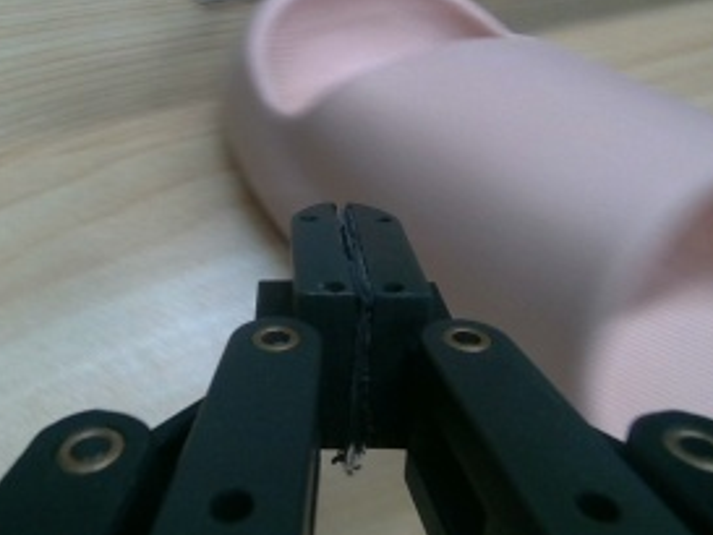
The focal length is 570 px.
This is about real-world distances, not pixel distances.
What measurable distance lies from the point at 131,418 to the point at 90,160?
129mm

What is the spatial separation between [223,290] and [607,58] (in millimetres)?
194

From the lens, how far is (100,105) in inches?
6.96

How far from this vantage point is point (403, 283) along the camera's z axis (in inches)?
3.45

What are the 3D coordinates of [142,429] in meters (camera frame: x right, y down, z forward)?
(-0.024, 0.018, 0.062)

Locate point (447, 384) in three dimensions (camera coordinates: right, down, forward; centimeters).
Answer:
(1.1, 1.4, 7.0)

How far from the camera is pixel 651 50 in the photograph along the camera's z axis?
260 mm

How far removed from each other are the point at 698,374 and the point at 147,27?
0.21 metres

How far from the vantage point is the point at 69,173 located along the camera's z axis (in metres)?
0.17

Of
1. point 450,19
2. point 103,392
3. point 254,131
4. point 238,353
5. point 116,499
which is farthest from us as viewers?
point 450,19

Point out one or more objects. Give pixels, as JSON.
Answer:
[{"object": "pink slipper", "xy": [560, 194]}]

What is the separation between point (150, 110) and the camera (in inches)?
7.12

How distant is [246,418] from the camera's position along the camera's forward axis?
0.06m

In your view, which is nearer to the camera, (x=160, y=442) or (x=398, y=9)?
(x=160, y=442)

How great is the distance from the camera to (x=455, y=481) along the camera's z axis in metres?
0.07

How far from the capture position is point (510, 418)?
64 mm

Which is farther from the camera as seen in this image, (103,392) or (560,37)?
(560,37)
